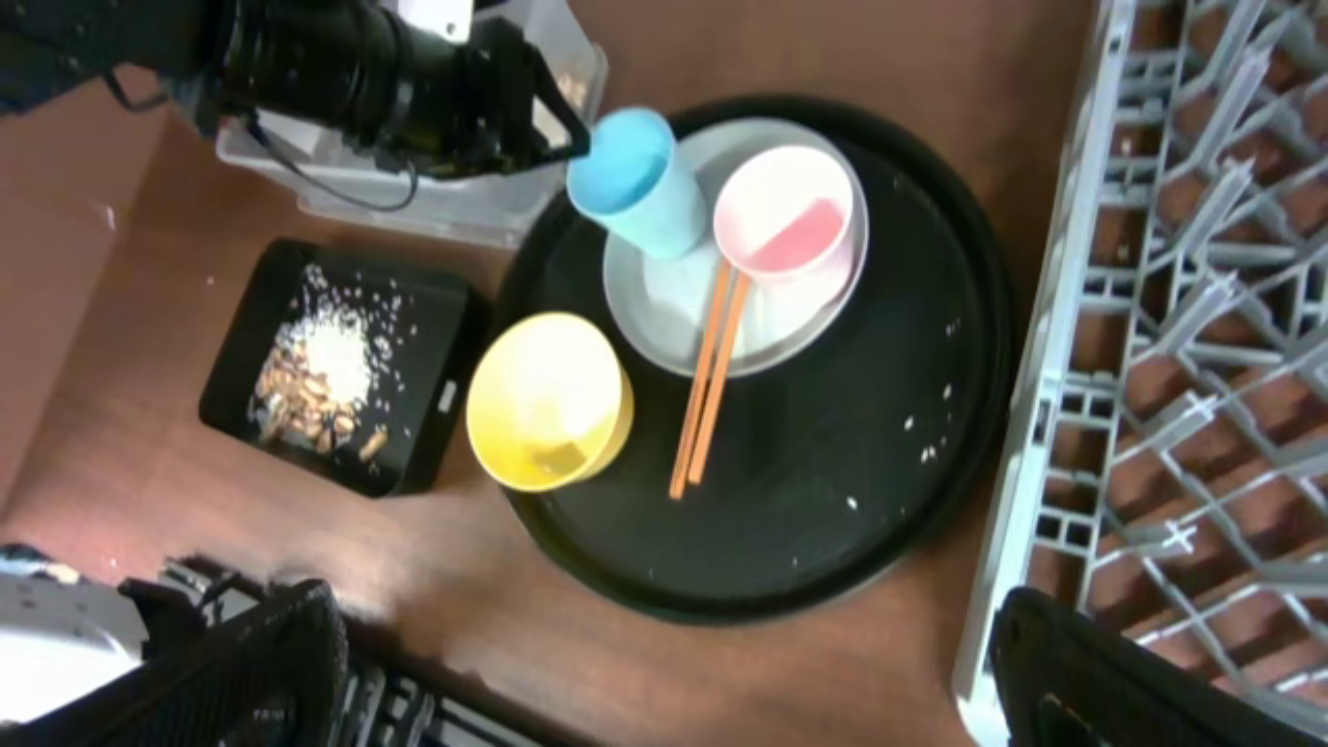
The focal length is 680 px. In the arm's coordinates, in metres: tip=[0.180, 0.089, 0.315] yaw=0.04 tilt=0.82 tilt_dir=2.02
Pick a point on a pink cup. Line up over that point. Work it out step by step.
Pink cup: pixel (785, 196)
Going straight down, the gripper lands at: (885, 597)
Error right in the picture: about -0.031 m
Error up in the picture: about 0.228 m
Picture right, in the arm's axes = (cos(yaw), sin(yaw)) = (cos(0.04), sin(0.04)) = (0.999, 0.040)
Picture up, in the arm's axes = (-sin(yaw), cos(yaw)) = (-0.040, 0.999)
Move = error right * picture right + error up * picture up = -0.031 * (0.999, 0.040) + 0.228 * (-0.040, 0.999) = (-0.040, 0.227) m
New position = tip + move = (0.180, 0.089) + (-0.040, 0.227) = (0.140, 0.316) m
Length of the move = sqrt((-0.040)^2 + 0.227^2) = 0.230 m
Already lined up (within 0.02 m)? 0.230 >= 0.02, so no
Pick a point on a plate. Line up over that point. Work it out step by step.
Plate: pixel (656, 289)
Going straight down, the gripper lands at: (885, 597)
Error right in the picture: about -0.140 m
Error up in the picture: about 0.211 m
Picture right, in the arm's axes = (cos(yaw), sin(yaw)) = (cos(0.04), sin(0.04)) = (0.999, 0.040)
Picture up, in the arm's axes = (-sin(yaw), cos(yaw)) = (-0.040, 0.999)
Move = error right * picture right + error up * picture up = -0.140 * (0.999, 0.040) + 0.211 * (-0.040, 0.999) = (-0.148, 0.205) m
New position = tip + move = (0.180, 0.089) + (-0.148, 0.205) = (0.032, 0.294) m
Length of the move = sqrt((-0.148)^2 + 0.205^2) = 0.253 m
Already lined up (within 0.02 m)? 0.253 >= 0.02, so no
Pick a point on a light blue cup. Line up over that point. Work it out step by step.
Light blue cup: pixel (652, 214)
Going straight down, the gripper lands at: (885, 597)
Error right in the picture: about -0.111 m
Error up in the picture: about 0.226 m
Picture right, in the arm's axes = (cos(yaw), sin(yaw)) = (cos(0.04), sin(0.04)) = (0.999, 0.040)
Picture up, in the arm's axes = (-sin(yaw), cos(yaw)) = (-0.040, 0.999)
Move = error right * picture right + error up * picture up = -0.111 * (0.999, 0.040) + 0.226 * (-0.040, 0.999) = (-0.120, 0.221) m
New position = tip + move = (0.180, 0.089) + (-0.120, 0.221) = (0.060, 0.310) m
Length of the move = sqrt((-0.120)^2 + 0.221^2) = 0.251 m
Already lined up (within 0.02 m)? 0.251 >= 0.02, so no
